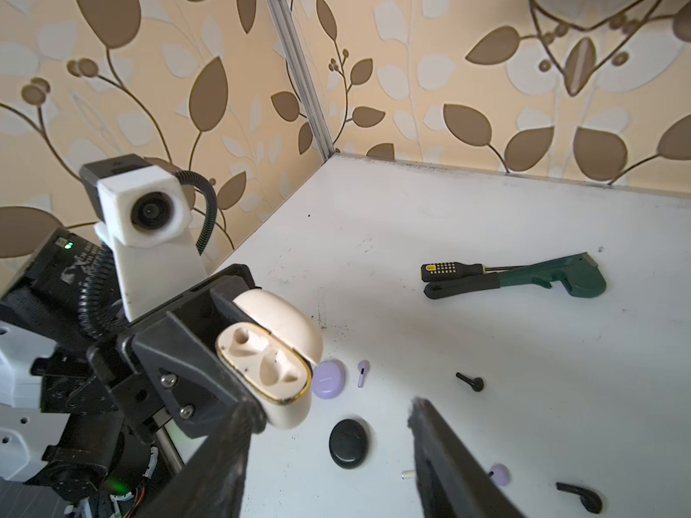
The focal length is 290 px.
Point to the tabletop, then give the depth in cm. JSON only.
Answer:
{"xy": [489, 215], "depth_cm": 54.6}

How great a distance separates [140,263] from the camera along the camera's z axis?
0.16 metres

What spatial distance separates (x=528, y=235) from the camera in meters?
0.49

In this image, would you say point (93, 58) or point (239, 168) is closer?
point (93, 58)

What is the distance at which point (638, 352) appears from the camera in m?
0.35

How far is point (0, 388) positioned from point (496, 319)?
1.711 feet

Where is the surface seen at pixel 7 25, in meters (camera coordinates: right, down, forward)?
(-0.497, -0.320, 0.393)

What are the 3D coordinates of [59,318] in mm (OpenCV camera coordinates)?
(-201, 39, 194)

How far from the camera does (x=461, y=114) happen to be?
602mm

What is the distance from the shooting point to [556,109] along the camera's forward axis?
1.656 ft

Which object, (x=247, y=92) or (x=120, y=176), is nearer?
(x=120, y=176)

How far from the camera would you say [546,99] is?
50.4 centimetres

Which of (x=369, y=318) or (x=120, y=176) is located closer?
(x=120, y=176)

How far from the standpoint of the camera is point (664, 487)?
281mm

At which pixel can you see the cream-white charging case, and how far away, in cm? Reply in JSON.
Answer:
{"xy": [264, 358], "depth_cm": 13.3}

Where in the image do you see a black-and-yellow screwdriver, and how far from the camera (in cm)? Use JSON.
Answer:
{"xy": [450, 269], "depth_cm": 46.2}

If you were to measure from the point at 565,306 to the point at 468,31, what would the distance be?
443 mm

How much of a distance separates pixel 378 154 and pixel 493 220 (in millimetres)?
386

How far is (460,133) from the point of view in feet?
2.07

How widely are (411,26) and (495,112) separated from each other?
0.719 feet
